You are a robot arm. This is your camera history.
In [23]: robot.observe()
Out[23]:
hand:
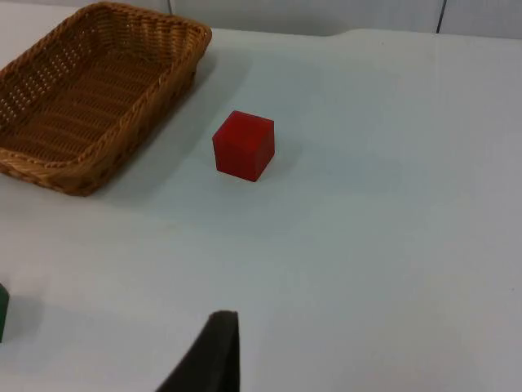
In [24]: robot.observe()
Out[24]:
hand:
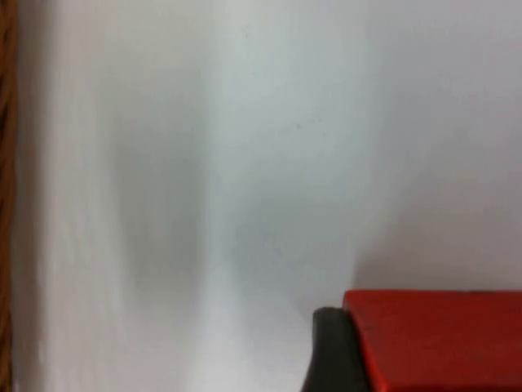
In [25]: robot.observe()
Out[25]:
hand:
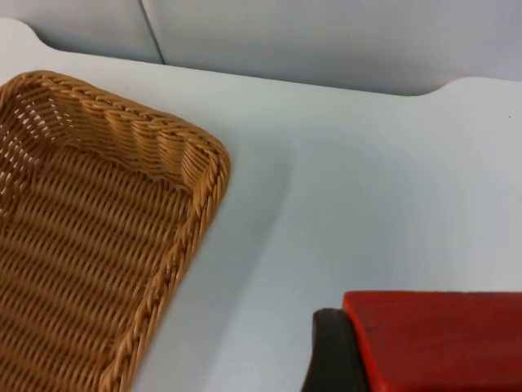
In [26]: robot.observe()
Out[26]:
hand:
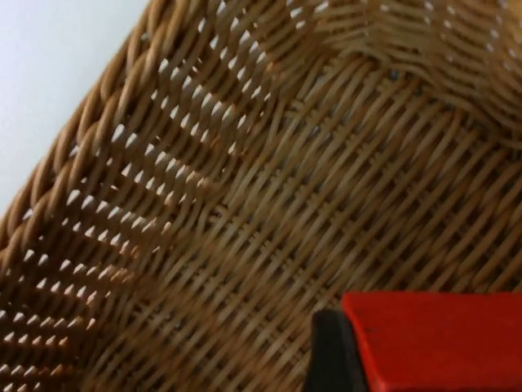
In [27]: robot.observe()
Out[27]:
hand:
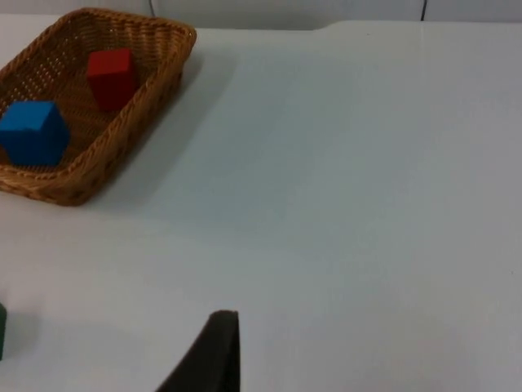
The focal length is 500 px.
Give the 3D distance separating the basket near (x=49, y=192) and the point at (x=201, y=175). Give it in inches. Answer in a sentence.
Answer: The basket near (x=49, y=192) and the point at (x=201, y=175) are 6.0 inches apart.
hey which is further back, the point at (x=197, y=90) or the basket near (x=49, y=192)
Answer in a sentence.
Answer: Between the basket near (x=49, y=192) and the point at (x=197, y=90), the one that lies farther from the camera is the point at (x=197, y=90).
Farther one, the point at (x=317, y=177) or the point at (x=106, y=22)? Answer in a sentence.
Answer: Of the point at (x=317, y=177) and the point at (x=106, y=22), the camera is farther from the point at (x=106, y=22).
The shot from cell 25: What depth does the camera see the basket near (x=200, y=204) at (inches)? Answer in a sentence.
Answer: The estimated depth of the basket near (x=200, y=204) from the camera is 13.3 inches.
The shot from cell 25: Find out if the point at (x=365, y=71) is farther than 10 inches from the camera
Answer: yes
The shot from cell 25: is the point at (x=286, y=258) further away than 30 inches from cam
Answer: no
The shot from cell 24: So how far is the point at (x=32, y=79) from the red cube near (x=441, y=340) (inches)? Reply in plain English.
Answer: Straight-line distance, the point at (x=32, y=79) to the red cube near (x=441, y=340): 5.0 inches.
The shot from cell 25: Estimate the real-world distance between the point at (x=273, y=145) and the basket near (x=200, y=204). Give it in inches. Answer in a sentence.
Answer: The direct distance between the point at (x=273, y=145) and the basket near (x=200, y=204) works out to 4.4 inches.
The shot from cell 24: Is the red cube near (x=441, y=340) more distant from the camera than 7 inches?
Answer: no
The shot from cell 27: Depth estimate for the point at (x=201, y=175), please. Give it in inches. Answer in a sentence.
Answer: The depth of the point at (x=201, y=175) is 21.3 inches.
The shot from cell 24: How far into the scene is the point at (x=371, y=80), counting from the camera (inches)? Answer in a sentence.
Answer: Looking through the camera, the point at (x=371, y=80) is about 4.9 inches away.
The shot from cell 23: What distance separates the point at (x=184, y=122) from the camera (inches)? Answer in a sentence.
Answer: The range from the camera to the point at (x=184, y=122) is 23.8 inches.
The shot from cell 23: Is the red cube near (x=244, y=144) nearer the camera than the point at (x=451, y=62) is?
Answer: yes
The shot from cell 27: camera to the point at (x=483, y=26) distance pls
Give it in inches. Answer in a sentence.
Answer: The distance between the lens and the point at (x=483, y=26) is 27.0 inches.
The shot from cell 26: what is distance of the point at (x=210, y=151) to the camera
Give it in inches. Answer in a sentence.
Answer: The distance from the camera to the point at (x=210, y=151) comes out to 7.1 inches.
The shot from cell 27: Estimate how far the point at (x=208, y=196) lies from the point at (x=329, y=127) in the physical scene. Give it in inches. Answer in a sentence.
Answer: Taking depth into account, the point at (x=329, y=127) and the point at (x=208, y=196) are 6.6 inches apart.
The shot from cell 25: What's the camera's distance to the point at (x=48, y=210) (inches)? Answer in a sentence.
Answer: The distance from the camera to the point at (x=48, y=210) is 15.8 inches.
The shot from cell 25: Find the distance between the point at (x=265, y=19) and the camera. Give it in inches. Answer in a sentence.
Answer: From the lens, the point at (x=265, y=19) is about 16.4 inches away.
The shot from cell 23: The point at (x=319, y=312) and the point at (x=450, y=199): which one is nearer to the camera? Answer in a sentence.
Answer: In the comparison between the point at (x=319, y=312) and the point at (x=450, y=199), the closer to the camera is the point at (x=319, y=312).
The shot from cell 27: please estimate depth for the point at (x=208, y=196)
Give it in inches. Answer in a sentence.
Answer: The camera is separated from the point at (x=208, y=196) by 20.5 inches.
